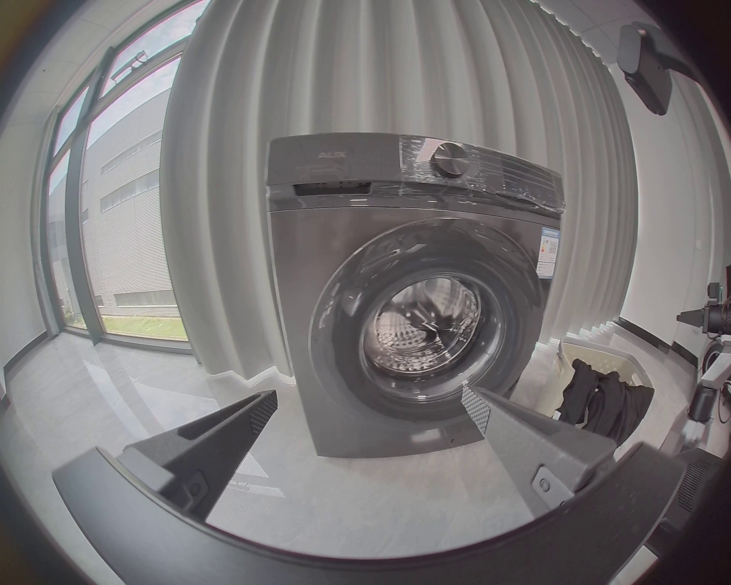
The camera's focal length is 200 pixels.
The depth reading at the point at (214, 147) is 52 cm.
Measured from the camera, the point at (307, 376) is 40 cm away.
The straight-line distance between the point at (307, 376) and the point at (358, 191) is 37 cm.
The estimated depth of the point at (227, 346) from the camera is 79 cm.
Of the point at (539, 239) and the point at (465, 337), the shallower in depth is the point at (539, 239).
